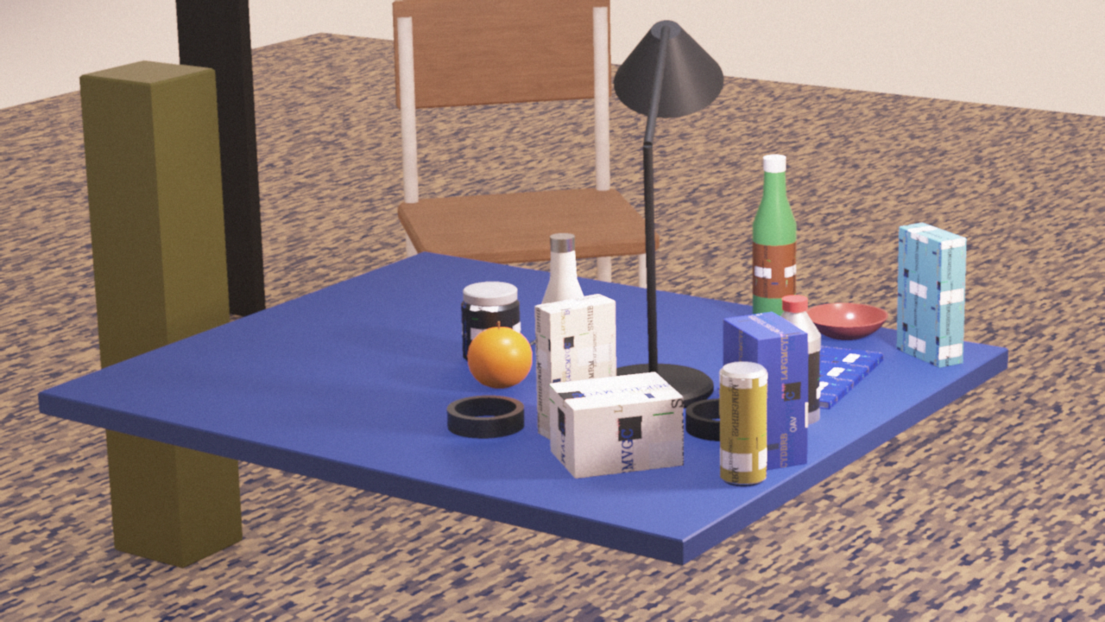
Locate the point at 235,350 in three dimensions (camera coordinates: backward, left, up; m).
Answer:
(-3.363, 0.430, -0.053)

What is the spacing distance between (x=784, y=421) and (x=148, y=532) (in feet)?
5.69

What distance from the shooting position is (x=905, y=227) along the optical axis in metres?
3.25

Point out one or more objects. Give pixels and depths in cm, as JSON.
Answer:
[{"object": "box", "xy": [616, 425], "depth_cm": 285.0}, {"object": "bowl", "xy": [847, 320], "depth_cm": 340.9}]

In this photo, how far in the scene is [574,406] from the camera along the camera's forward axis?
9.316ft

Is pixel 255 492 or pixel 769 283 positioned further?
pixel 255 492

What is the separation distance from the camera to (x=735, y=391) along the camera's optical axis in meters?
2.78

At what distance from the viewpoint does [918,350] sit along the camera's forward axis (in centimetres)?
326.0

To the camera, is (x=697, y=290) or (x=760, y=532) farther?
(x=697, y=290)

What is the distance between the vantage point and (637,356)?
10.826 feet

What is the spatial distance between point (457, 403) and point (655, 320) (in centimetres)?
27.0

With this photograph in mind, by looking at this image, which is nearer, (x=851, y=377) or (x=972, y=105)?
(x=851, y=377)

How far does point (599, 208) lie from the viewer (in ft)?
15.54

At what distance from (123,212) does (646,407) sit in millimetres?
1534

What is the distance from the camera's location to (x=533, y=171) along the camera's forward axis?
707.6 centimetres

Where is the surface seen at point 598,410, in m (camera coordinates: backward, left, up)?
(-2.839, -0.053, -0.114)

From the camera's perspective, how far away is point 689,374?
10.371 ft

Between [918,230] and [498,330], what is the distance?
565mm
